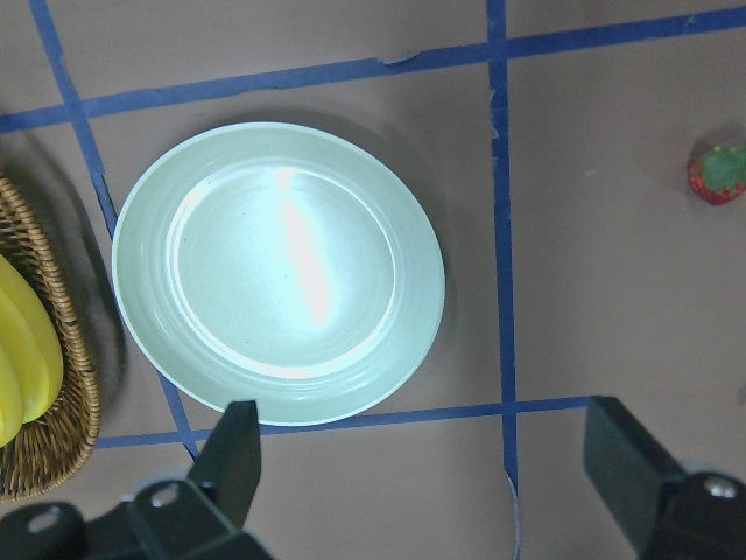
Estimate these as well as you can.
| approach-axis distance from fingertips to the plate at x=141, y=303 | 0.176 m. |
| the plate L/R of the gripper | Left. |
